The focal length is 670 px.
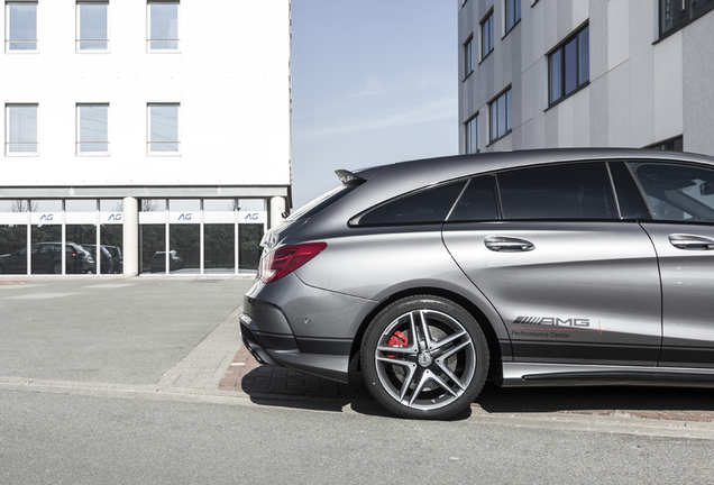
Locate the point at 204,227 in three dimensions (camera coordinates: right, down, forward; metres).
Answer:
(-5.50, -0.55, 24.34)

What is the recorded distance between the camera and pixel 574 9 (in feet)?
53.0

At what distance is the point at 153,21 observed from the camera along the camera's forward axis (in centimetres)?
2439

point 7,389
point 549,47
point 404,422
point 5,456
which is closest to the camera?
point 5,456

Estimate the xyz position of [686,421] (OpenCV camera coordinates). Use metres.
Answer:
(1.99, 1.08, 4.07)

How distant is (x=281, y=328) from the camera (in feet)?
13.5

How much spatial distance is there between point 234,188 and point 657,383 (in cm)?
2132

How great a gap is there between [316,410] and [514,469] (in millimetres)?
1567

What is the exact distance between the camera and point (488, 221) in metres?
4.16

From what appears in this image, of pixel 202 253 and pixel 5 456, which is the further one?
pixel 202 253

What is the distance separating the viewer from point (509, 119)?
21.9m

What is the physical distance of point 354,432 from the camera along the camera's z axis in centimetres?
387

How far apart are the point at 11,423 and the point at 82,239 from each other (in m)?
21.8

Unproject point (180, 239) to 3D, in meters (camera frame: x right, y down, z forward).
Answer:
(-6.39, -0.10, 24.34)

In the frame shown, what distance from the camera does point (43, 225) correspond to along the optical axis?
80.0 feet

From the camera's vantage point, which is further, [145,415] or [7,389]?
[7,389]

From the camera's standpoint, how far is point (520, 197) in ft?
13.9

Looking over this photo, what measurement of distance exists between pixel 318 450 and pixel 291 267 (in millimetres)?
1129

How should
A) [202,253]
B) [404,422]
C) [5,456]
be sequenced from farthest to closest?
[202,253]
[404,422]
[5,456]

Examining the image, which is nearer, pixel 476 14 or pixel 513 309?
pixel 513 309

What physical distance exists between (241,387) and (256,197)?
1955 centimetres

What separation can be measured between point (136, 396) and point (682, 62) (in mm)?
10568

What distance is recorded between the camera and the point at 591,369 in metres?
3.96
